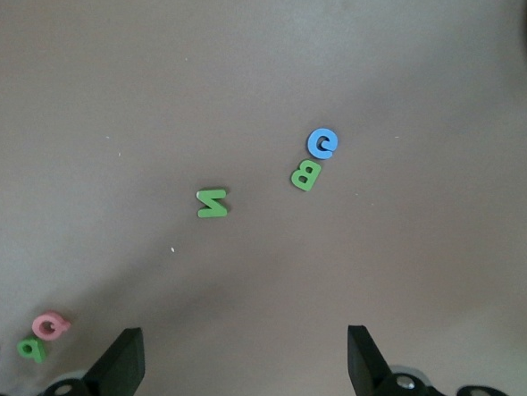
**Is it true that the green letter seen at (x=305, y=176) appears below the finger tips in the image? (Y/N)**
N.

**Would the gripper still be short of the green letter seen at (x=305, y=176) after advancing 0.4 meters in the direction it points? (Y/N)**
N.

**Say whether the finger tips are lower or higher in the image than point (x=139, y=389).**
Higher.

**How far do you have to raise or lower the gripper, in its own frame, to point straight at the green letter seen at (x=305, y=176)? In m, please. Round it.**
0.07 meters up.

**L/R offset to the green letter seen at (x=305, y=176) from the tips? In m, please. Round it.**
0.05 meters right.

